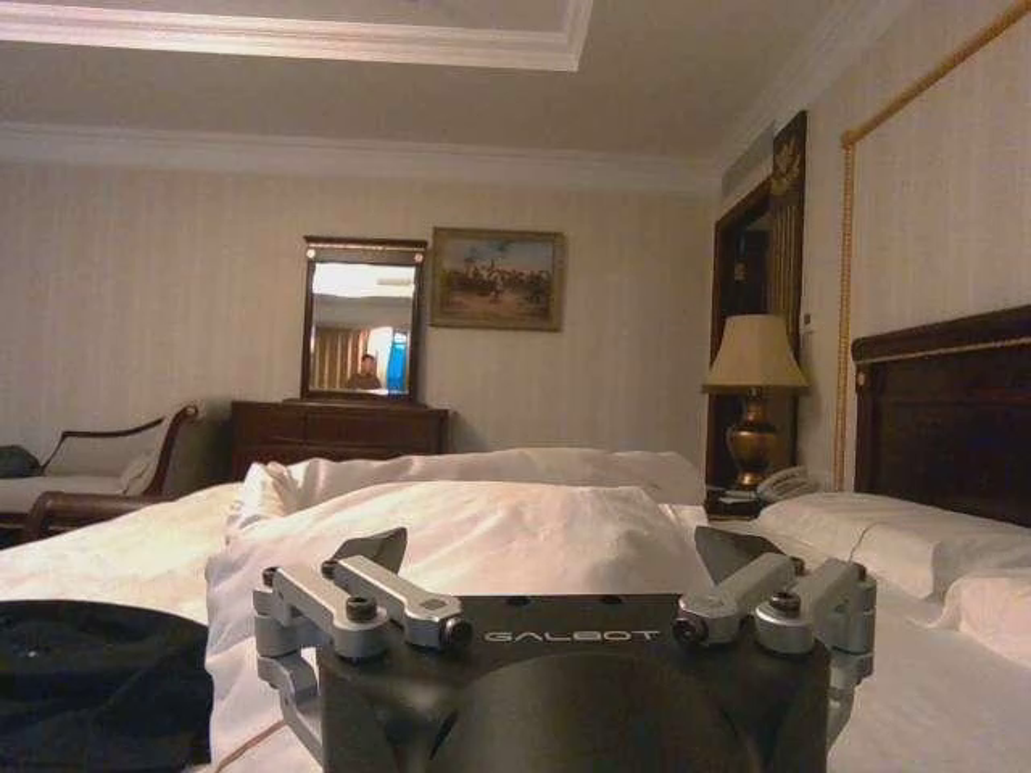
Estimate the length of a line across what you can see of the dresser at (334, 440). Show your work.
Actual size ≈ 107.4 cm
Edge pixels: (232, 440), (447, 440)
Size in the image = 447 - 232 = 215 px
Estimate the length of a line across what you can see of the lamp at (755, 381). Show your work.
Actual size ≈ 55.5 cm
Edge pixels: (730, 452), (779, 318)
Size in the image = √((779 - 730)² + (452 - 318)²) = 143 px
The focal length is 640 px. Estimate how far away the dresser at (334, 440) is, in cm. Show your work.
Depth = focal length × actual size / size in the image = 640 × 107.4 / 215 = 319.7 cm
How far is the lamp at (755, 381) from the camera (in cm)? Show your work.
Depth = focal length × actual size / size in the image = 640 × 55.5 / 143 = 248.4 cm
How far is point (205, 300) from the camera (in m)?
3.63
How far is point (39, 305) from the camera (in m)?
3.60
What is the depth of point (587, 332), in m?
3.68
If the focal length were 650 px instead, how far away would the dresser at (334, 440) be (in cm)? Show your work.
Depth = focal length × actual size / size in the image = 650 × 107.4 / 215 = 324.7 cm
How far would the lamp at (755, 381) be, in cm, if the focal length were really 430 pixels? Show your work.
Depth = focal length × actual size / size in the image = 430 × 55.5 / 143 = 166.9 cm
